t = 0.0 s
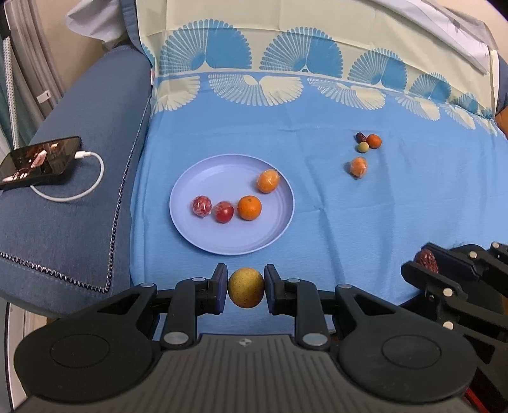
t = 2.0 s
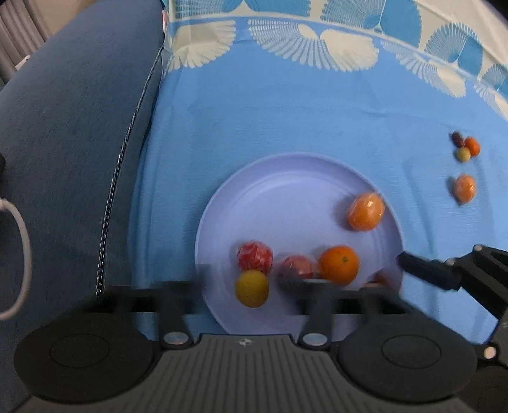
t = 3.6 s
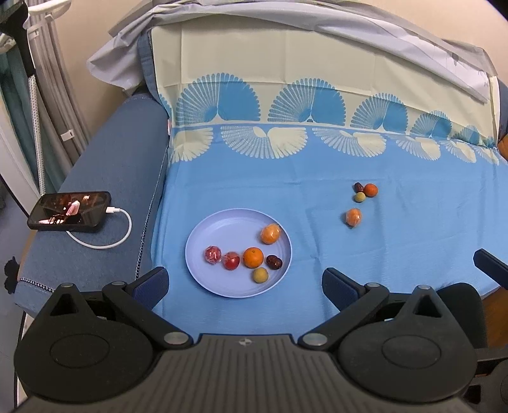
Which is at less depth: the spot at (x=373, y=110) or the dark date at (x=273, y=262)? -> The dark date at (x=273, y=262)
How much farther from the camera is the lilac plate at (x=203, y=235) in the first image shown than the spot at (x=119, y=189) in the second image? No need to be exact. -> 14 cm
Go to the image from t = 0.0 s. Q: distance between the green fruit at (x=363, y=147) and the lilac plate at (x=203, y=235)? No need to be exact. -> ~39 cm
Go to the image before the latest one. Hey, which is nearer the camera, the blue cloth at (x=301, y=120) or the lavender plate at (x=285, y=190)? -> The lavender plate
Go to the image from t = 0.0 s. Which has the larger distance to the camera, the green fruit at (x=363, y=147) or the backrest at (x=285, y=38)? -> The backrest
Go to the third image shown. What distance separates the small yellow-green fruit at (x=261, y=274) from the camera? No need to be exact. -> ~41 cm
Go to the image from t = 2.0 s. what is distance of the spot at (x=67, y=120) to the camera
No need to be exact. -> ~15 cm
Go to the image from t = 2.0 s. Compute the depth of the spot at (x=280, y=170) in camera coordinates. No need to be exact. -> ~24 cm
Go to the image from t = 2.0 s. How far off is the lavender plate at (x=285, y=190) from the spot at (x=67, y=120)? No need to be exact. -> ~22 cm
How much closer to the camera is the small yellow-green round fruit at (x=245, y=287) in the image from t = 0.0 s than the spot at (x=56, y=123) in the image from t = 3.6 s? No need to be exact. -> 48 cm
